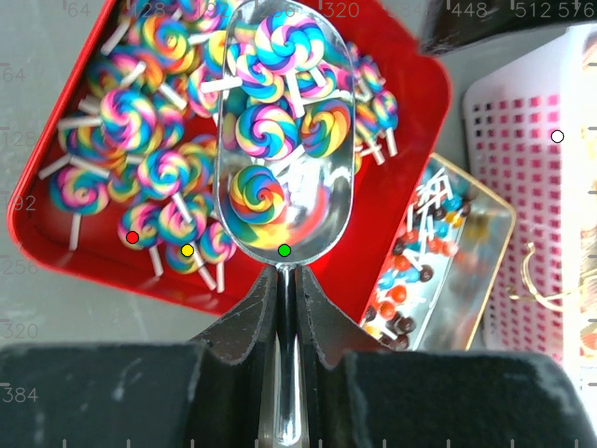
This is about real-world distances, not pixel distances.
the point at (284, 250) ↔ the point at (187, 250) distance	10 centimeters
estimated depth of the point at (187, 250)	21 centimeters
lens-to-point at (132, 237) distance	20 centimeters
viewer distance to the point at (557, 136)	23 centimeters
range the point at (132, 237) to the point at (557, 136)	26 centimeters
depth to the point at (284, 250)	14 centimeters
